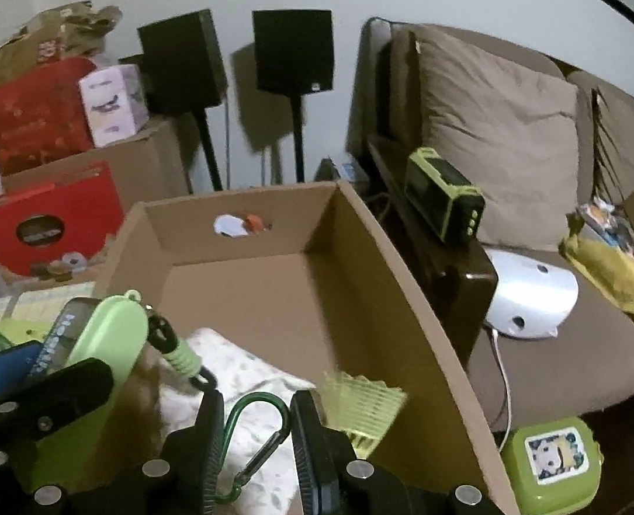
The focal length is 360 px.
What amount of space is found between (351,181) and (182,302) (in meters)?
0.620

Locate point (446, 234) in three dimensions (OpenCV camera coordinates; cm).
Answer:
(18.1, -3.6, 48.2)

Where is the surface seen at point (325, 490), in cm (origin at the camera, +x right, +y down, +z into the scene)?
(0.4, 4.9, 6.6)

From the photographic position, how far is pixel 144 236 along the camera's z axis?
13.37 inches

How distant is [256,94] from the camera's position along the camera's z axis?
961 mm

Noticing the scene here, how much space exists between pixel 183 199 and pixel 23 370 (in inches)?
10.74

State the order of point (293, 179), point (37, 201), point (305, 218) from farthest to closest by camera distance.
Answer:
1. point (293, 179)
2. point (37, 201)
3. point (305, 218)

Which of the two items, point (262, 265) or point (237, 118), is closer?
point (262, 265)

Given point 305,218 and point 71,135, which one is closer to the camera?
point 305,218

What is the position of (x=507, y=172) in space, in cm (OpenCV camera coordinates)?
(45.3, -21.0, 75.2)

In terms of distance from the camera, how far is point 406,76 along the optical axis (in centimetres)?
81.4

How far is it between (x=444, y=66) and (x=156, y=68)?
24.83 inches

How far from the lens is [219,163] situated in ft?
3.476

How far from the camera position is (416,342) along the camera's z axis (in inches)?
8.76

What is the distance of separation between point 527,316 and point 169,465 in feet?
1.991

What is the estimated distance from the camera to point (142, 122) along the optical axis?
2.237ft

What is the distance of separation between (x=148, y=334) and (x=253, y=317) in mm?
194

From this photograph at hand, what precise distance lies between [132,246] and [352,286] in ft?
0.716

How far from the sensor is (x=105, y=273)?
252 millimetres

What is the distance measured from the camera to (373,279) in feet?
0.990

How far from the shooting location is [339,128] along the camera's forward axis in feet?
3.472

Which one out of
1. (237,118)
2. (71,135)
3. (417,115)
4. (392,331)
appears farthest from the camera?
(237,118)
